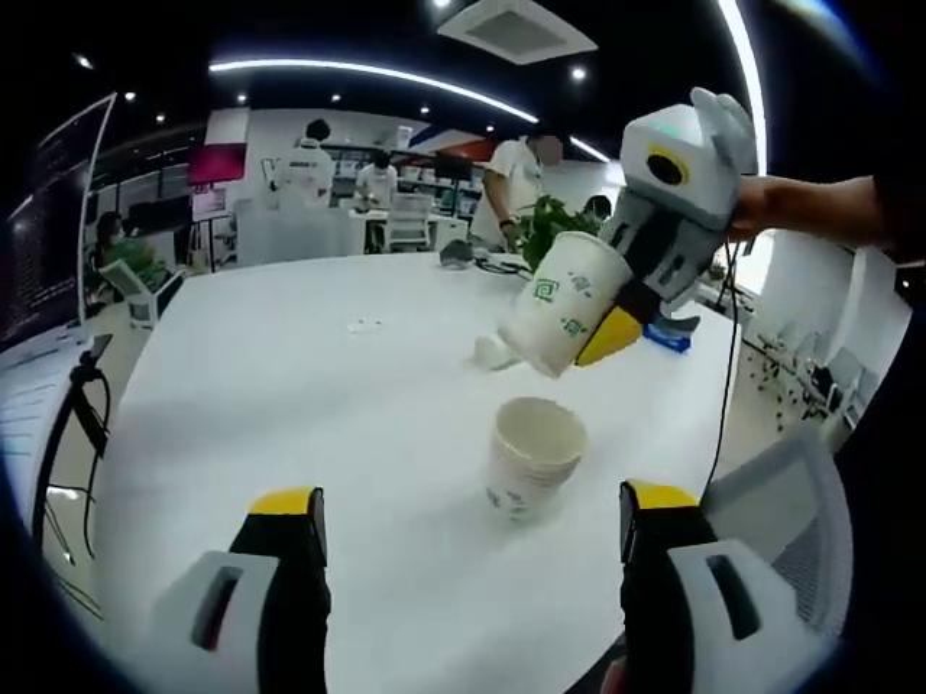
**Were both items moved onto the same ray from the camera without changing their distances, which would be the occluder, the green plant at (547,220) or the white cup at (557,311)?**
The white cup.

**For a time-of-flight sensor at the lens, would the white cup or the green plant return its echo later? Answer the green plant or the white cup.**
The green plant.

